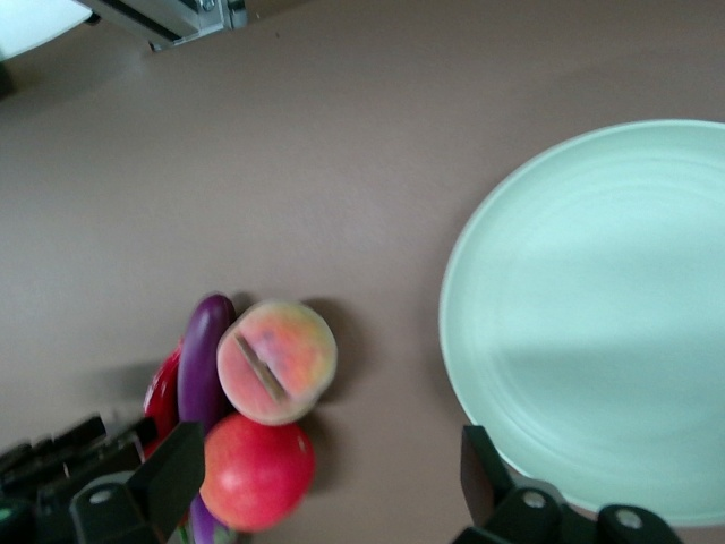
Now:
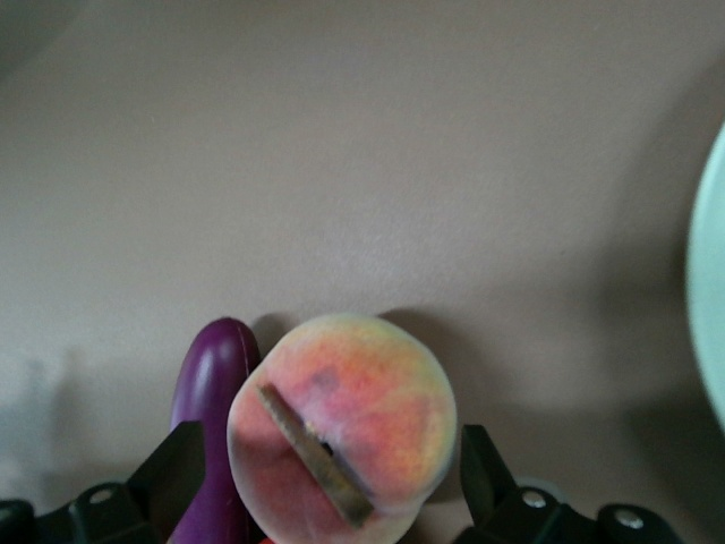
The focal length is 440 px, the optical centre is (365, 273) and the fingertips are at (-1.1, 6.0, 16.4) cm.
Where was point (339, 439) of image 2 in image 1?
[273, 364]
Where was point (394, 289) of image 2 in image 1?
[315, 285]
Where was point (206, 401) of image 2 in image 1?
[205, 339]
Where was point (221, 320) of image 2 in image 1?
[215, 296]
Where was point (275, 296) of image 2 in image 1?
[246, 280]
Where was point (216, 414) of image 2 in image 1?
[211, 346]
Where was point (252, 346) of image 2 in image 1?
[231, 309]
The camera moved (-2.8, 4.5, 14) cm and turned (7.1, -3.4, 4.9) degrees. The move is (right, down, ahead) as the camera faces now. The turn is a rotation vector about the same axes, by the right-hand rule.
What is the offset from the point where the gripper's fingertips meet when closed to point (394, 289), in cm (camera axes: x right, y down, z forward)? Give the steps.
Same point in image 1: (315, 285)
Lens distortion: small
Corrected for the turn = (315, 285) rotated by (-7.1, 3.4, -4.9) degrees = (344, 343)
Disparity in y = 343 - 289 = 54 px
Pixels from centre = 343 - 273 = 70 px
Depth = (focal length × move down - pixels from centre × move ahead) / disparity = (440 × 4.5 - 70 × 14) / 54 = (1980 - 980) / 54 = 1000 / 54 = 18.5 cm
Right of the camera = (x - centre x) × depth / focal length = (394 - 365) × 18.5 / 440 = 1.2 cm
Down from the camera = (y - centre y) × depth / focal length = (289 - 273) × 18.5 / 440 = 0.7 cm
Offset = (right, down, depth) - fingertips = (1.2, 0.7, 18.5) - (-1.1, 6.0, 16.4) = (2.3, -5.3, 2.1) cm
Would closing now pinch that exact spot? no
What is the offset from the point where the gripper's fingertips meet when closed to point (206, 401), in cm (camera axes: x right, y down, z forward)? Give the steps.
Same point in image 1: (205, 339)
Lens distortion: small
Corrected for the turn = (205, 339) rotated by (-7.1, 3.4, -4.9) degrees = (238, 407)
Disparity in x = 238 - 206 = 32 px
Pixels from centre = 238 - 365 = -127 px
Depth = (focal length × move right - pixels from centre × move ahead) / disparity = (440 × (-2.8) - (-127) × 14) / 32 = (-1232 - (-1778)) / 32 = 546 / 32 = 17.1 cm
Right of the camera = (x - centre x) × depth / focal length = (206 - 365) × 17.1 / 440 = -6.2 cm
Down from the camera = (y - centre y) × depth / focal length = (401 - 273) × 17.1 / 440 = 5.0 cm
Offset = (right, down, depth) - fingertips = (-6.2, 5.0, 17.1) - (-1.1, 6.0, 16.4) = (-5.1, -1.0, 0.7) cm
Would closing now pinch that exact spot? no
